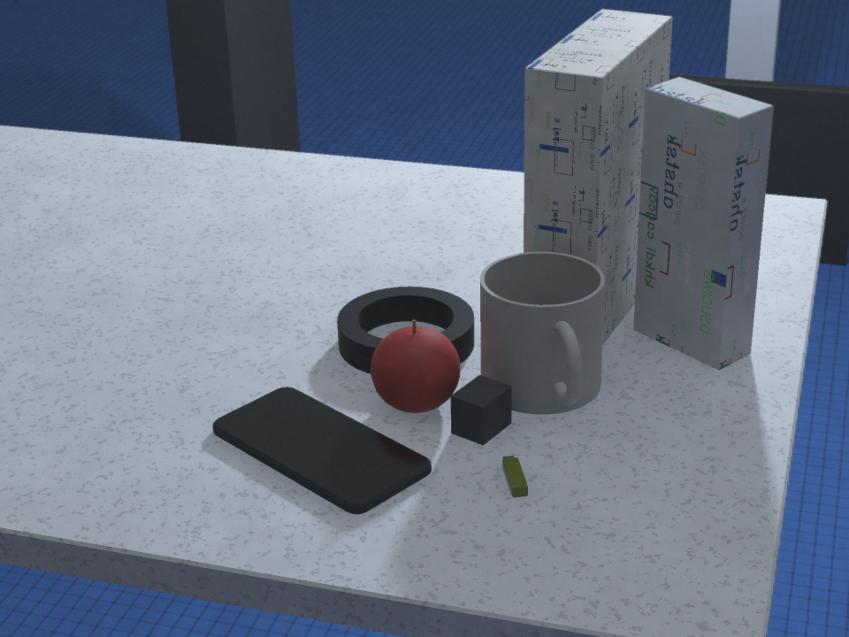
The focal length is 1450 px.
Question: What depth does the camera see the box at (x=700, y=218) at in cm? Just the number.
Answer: 106.9

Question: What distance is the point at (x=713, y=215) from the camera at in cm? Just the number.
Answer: 105.8

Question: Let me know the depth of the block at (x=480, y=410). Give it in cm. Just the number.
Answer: 100.9

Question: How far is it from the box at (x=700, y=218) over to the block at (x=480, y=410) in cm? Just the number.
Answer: 22.2

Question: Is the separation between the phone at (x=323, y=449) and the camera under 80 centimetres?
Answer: no

